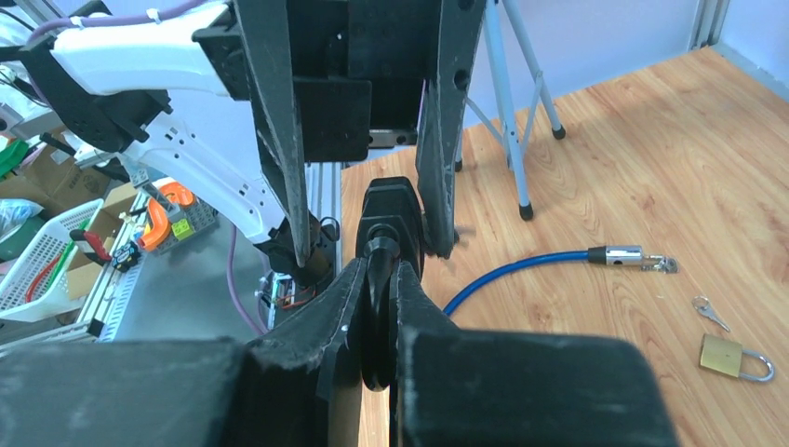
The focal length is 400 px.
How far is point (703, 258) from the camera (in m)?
0.480
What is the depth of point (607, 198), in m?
0.577
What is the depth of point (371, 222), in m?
0.159
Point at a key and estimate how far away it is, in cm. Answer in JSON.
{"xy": [700, 302], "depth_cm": 45.2}
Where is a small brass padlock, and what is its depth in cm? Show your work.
Pixel: (721, 351)
Edges: (732, 376), (742, 345)
Size in pixels = sqrt((742 - 732)**2 + (376 - 345)**2) = 33 px
Real size ~ 3.4 cm
Depth = focal length * real size / size in pixels = 400 * 3.4 / 33 = 41.2 cm
